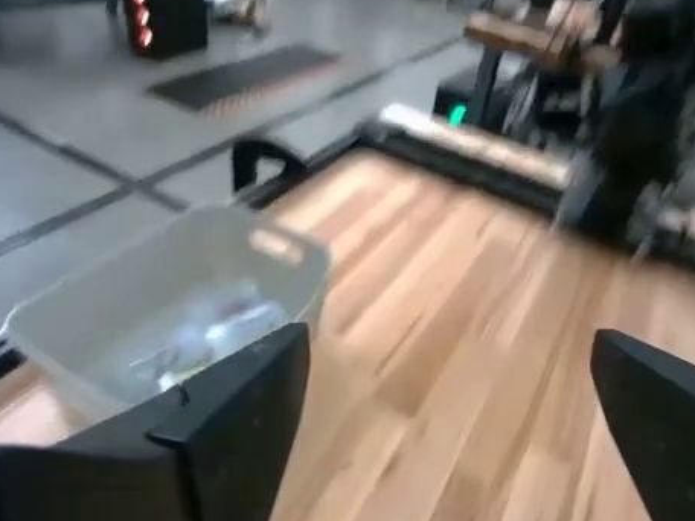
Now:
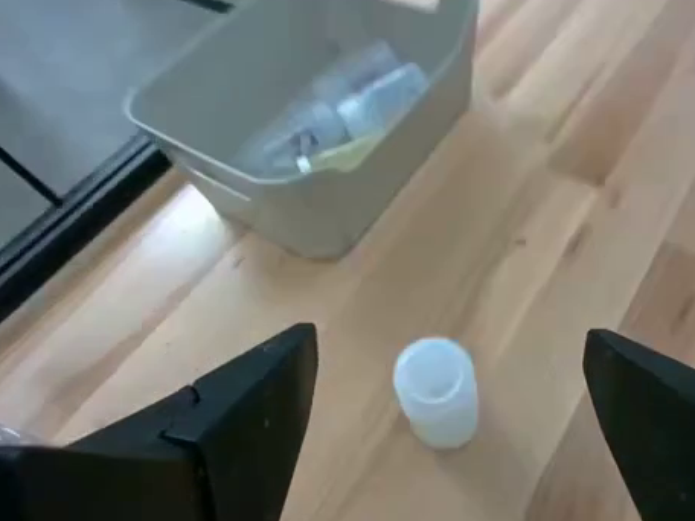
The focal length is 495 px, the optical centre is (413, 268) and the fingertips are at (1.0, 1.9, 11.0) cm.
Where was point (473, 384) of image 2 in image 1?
out of view
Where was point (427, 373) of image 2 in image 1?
out of view
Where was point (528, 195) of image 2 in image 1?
[355, 423]
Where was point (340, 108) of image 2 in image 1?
[208, 333]
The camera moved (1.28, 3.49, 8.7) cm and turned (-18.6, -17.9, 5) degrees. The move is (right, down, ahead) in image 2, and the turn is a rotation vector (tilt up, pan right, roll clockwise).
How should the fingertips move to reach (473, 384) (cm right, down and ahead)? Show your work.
In image 1: out of view, so can't triangulate
Estimated depth ≈ 19.2 cm
Right of the camera = (x - centre x) × depth / focal length = (473 - 413) × 19.2 / 495 = 2.3 cm
Down from the camera = (y - centre y) × depth / focal length = (384 - 268) × 19.2 / 495 = 4.5 cm
Offset = (right, down, depth) - fingertips = (2.3, 4.5, 19.2) - (1.0, 1.9, 11.0) = (1.3, 2.6, 8.2) cm
Between the fingers? no
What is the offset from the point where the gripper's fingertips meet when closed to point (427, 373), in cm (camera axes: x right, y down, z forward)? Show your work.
In image 1: out of view, so can't triangulate
Estimated depth ≈ 19.1 cm
Right of the camera = (x - centre x) × depth / focal length = (427 - 413) × 19.1 / 495 = 0.5 cm
Down from the camera = (y - centre y) × depth / focal length = (373 - 268) × 19.1 / 495 = 4.1 cm
Offset = (right, down, depth) - fingertips = (0.5, 4.1, 19.1) - (1.0, 1.9, 11.0) = (-0.5, 2.2, 8.1) cm
Between the fingers? no
